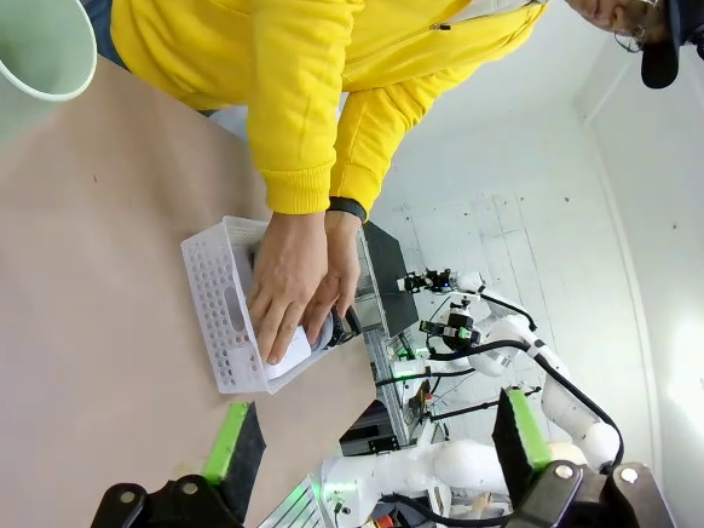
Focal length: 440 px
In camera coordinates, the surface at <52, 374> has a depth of 28.8 cm.
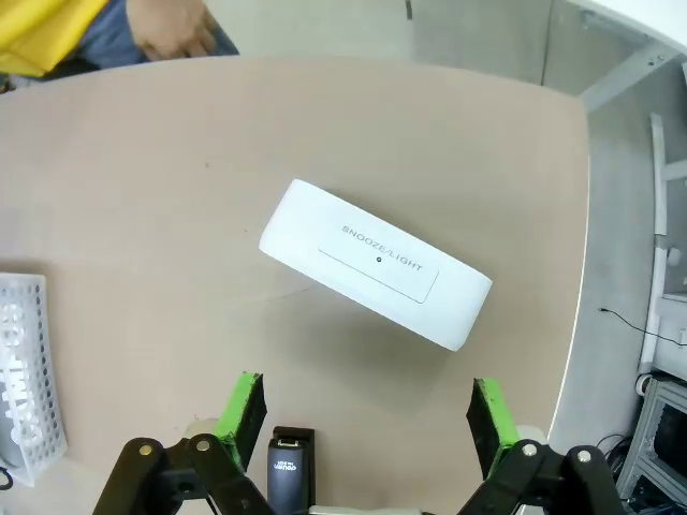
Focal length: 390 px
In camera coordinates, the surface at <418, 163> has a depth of 27.8 cm.
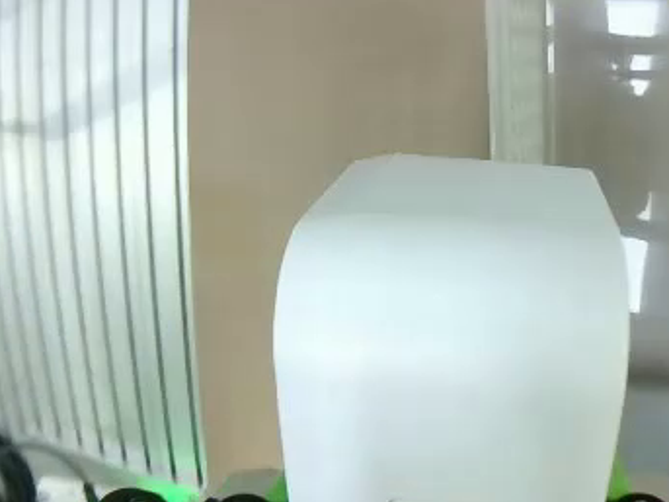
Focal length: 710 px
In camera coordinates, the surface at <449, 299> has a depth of 8.1 cm.
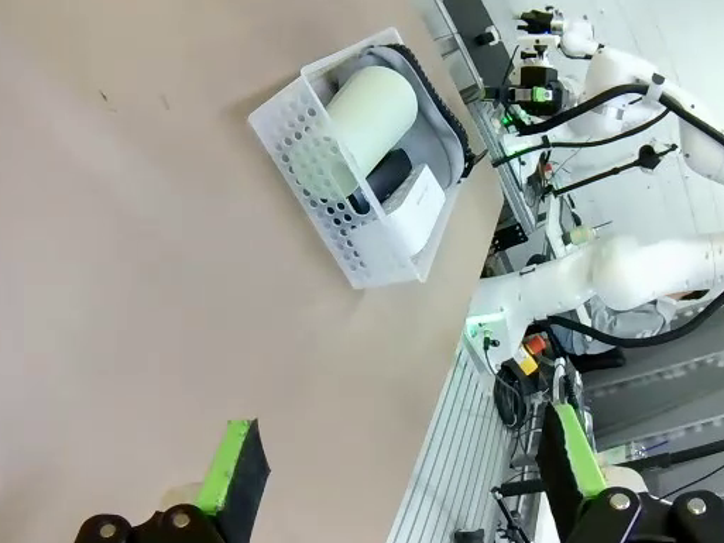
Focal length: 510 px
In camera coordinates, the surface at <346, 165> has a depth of 41.7 cm.
